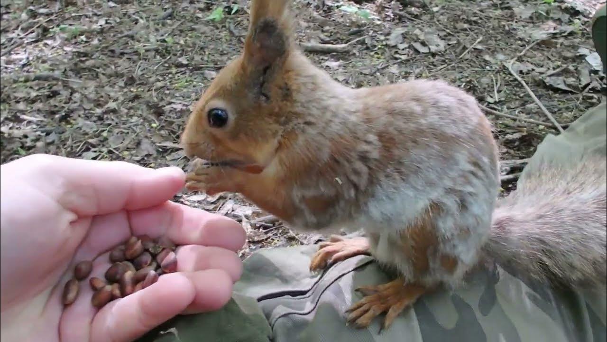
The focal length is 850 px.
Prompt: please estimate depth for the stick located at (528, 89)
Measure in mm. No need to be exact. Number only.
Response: 1052

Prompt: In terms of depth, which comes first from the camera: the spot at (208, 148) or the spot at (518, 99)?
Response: spot at (208, 148)

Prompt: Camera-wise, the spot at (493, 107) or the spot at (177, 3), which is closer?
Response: spot at (493, 107)

